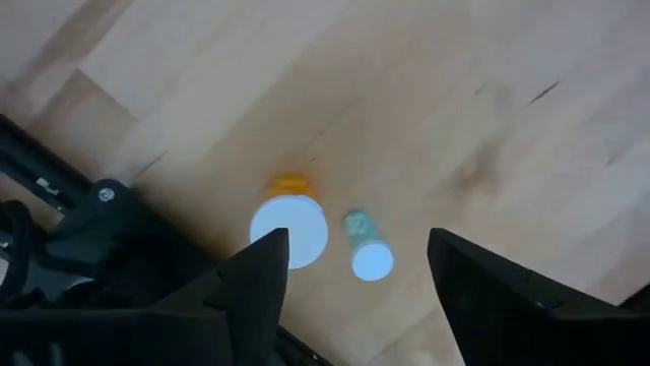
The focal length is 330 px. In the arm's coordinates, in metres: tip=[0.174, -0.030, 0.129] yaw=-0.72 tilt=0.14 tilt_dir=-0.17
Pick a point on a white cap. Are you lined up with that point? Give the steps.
White cap: pixel (291, 212)
Going straight down, the gripper lands at: (318, 160)
Offset right in the picture ≈ -0.021 m
Offset up in the picture ≈ -0.018 m
Picture right, in the arm's axes = (cos(yaw), sin(yaw)) = (cos(-0.72), sin(-0.72)) = (0.752, -0.659)
Picture up, in the arm's axes = (-sin(yaw), cos(yaw)) = (0.659, 0.752)
Move = offset right × picture right + offset up × picture up = -0.021 × (0.752, -0.659) + (-0.018) × (0.659, 0.752) = (-0.028, 0.000) m
Target = tip + move = (0.174, -0.030) + (-0.028, 0.000) = (0.146, -0.030) m
Length of the move = √((-0.028)² + 0.000²) = 0.028 m
Lined up (within 0.02 m)? 0.028 ≥ 0.02, so no
